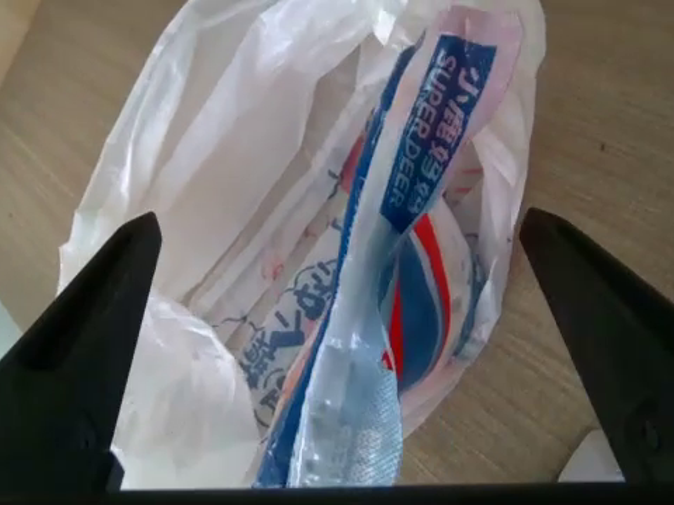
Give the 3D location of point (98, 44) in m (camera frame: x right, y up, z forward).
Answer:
(-0.210, 0.184, 0.388)

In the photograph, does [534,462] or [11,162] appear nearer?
[534,462]

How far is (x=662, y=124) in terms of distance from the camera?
224 millimetres

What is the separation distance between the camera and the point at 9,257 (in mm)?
387

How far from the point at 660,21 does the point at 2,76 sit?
544 millimetres

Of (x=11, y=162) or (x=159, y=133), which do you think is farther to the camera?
(x=11, y=162)

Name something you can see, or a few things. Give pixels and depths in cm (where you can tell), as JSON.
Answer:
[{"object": "bag", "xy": [204, 211], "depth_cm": 28.5}, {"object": "packet", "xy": [416, 183]}]

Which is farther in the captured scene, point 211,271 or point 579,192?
point 211,271

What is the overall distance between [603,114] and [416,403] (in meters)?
0.171

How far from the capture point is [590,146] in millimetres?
234

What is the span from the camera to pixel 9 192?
0.404m

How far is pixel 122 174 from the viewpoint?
0.853 ft

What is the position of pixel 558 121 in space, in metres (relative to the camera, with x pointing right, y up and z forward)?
(0.111, 0.066, 0.241)

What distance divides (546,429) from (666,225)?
106mm

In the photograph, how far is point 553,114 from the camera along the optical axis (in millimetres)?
242

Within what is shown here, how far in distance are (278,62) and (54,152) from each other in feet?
0.846

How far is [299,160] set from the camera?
286 mm

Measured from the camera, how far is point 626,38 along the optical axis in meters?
0.237
